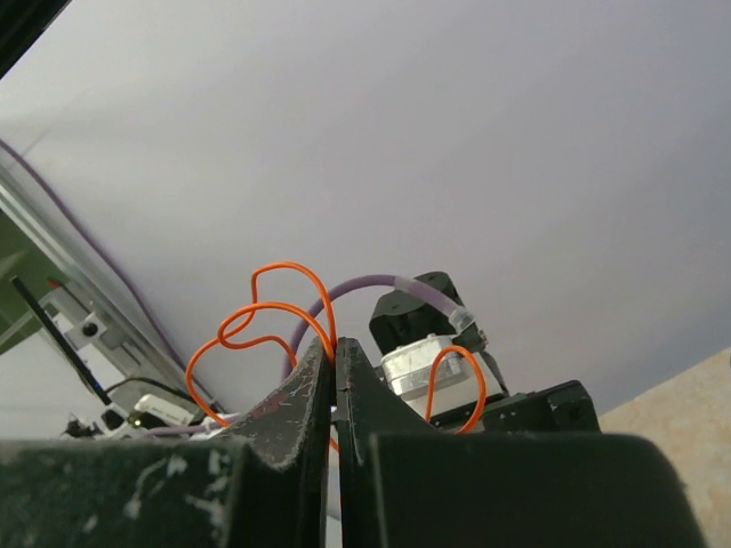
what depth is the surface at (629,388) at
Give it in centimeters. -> 78.0
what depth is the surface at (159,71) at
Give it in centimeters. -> 67.8
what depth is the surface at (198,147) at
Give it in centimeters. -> 70.9
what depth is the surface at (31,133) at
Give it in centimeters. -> 72.2
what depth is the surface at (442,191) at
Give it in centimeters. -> 70.5
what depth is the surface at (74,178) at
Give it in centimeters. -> 74.0
